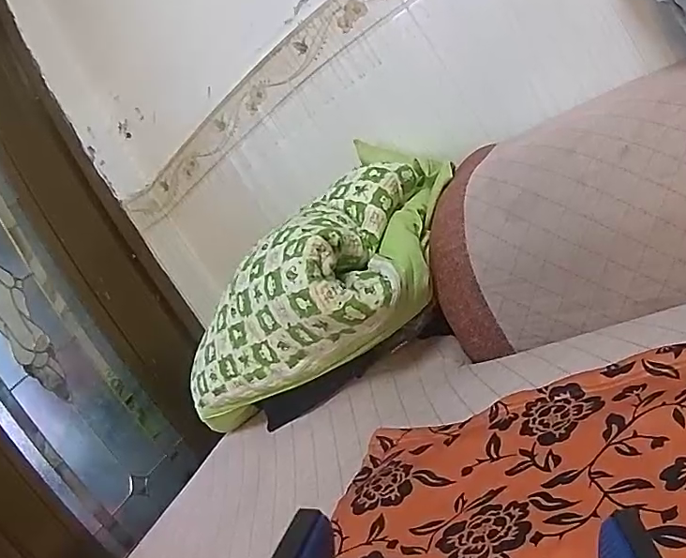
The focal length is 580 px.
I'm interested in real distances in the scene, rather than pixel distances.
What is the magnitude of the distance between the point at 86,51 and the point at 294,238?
3.737ft

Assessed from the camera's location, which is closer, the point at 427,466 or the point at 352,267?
the point at 427,466

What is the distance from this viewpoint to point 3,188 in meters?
1.298

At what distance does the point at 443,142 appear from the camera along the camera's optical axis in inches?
40.35

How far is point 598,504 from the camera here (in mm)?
330

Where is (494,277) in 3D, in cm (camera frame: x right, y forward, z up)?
(19.0, 71.0, 0.4)

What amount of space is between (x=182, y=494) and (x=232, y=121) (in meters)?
0.806

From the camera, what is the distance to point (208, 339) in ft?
3.171

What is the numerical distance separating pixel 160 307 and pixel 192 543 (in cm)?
85.0

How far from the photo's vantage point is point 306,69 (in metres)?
1.115

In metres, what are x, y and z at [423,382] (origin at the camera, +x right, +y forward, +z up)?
(0.108, 0.763, -0.139)

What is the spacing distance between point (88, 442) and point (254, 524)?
757 millimetres

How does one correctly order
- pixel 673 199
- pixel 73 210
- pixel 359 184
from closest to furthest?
pixel 673 199 < pixel 359 184 < pixel 73 210

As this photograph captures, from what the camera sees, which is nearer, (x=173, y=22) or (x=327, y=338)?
(x=327, y=338)

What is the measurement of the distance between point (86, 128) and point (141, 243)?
377 mm

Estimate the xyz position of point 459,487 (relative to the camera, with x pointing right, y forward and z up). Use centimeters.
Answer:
(9.5, 44.9, -17.3)

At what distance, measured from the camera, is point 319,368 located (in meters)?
0.820

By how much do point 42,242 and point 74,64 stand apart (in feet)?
1.822

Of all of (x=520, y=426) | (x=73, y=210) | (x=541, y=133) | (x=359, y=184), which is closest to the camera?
(x=520, y=426)

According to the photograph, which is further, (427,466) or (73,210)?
(73,210)

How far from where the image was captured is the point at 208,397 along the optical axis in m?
0.960

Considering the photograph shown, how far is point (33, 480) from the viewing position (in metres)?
1.120

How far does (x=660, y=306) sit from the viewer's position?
58.0 centimetres
